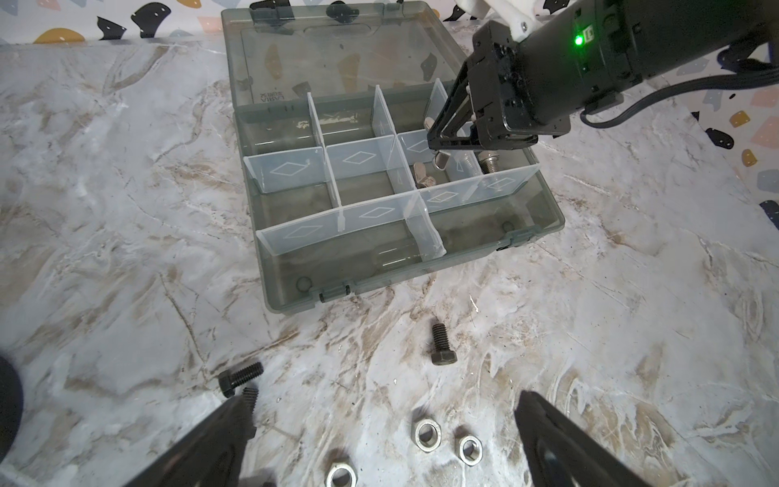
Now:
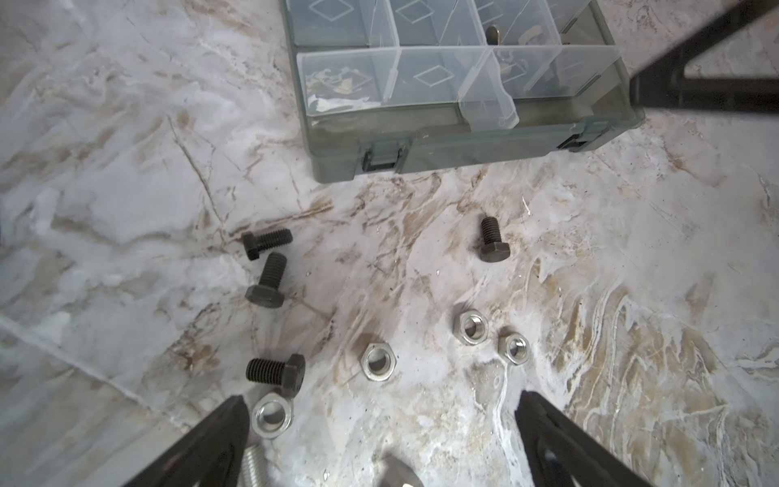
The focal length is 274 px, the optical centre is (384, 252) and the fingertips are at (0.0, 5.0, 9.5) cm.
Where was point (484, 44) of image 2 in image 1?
[413, 189]
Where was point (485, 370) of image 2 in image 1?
[443, 472]
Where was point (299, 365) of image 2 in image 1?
out of view
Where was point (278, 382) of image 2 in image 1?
out of view
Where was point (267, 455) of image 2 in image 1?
out of view
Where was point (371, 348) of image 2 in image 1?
[334, 467]
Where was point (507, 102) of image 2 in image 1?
[435, 235]
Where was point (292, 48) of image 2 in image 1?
[257, 204]
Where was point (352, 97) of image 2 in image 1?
[310, 237]
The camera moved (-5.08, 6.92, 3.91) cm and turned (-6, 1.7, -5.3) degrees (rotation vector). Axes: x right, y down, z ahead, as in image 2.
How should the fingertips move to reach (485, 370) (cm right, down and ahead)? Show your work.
Match in image 1: (443, 472)
Lens distortion: small
Corrected for the turn = (443, 472) rotated by (6, -1.7, 5.3) degrees = (413, 431)
Parallax in x = 413 - 485 = -72 px
Pixels from centre = 413 - 384 = 29 px
Depth = (focal length × move right - pixels from centre × move ahead) / parallax = (274 × (-5.08) - 29 × 3.91) / (-72) = (-1391.92 - 113.39) / (-72) = -1505.31 / (-72) = 20.9 cm
Right of the camera ≈ 7.6 cm
Down from the camera ≈ 8.4 cm
From the fingertips = (right, down, depth) - fingertips = (7.6, 8.4, 20.9) - (0.0, 5.0, 9.5) = (7.6, 3.4, 11.4) cm
Would the fingertips close on that exact spot? no
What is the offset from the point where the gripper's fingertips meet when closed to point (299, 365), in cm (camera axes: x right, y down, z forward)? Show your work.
Match in image 1: out of view, so can't triangulate
Depth ≈ 17.2 cm
Right of the camera ≈ -5.4 cm
Down from the camera ≈ 6.6 cm
From the fingertips = (right, down, depth) - fingertips = (-5.4, 6.6, 17.2) - (0.0, 5.0, 9.5) = (-5.4, 1.6, 7.7) cm
Would the fingertips close on that exact spot? no
